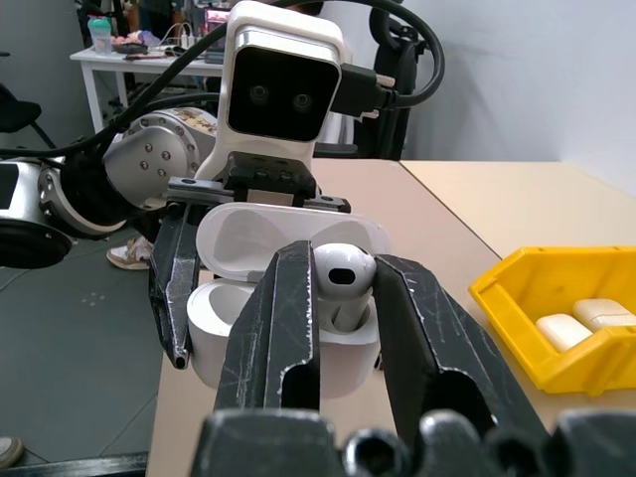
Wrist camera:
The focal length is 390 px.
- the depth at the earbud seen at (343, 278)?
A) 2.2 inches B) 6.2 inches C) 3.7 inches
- C
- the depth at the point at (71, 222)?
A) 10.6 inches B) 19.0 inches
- A
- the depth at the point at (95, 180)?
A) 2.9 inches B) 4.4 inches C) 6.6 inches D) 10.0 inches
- D
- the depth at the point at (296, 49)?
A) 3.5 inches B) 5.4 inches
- B
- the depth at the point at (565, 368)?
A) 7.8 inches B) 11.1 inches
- B
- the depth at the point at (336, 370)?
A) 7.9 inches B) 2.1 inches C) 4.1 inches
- C
